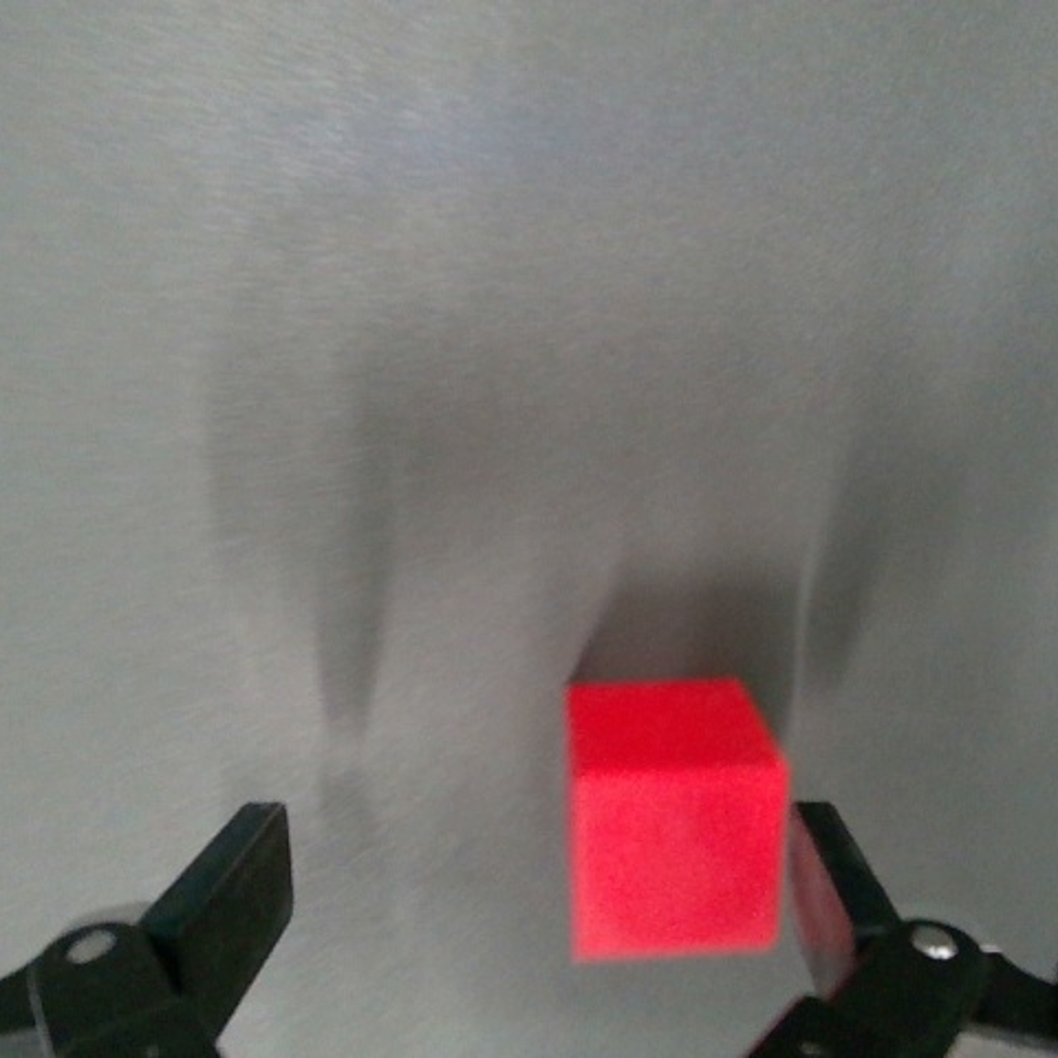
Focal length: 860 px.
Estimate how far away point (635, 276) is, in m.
0.14
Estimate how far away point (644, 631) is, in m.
0.15
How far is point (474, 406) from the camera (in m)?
0.14
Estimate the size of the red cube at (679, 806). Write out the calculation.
Real size ≈ 4.6 cm
Endpoints: (676, 678), (683, 956)
Apparent size = √((683 - 676)² + (956 - 678)²) = 278 px
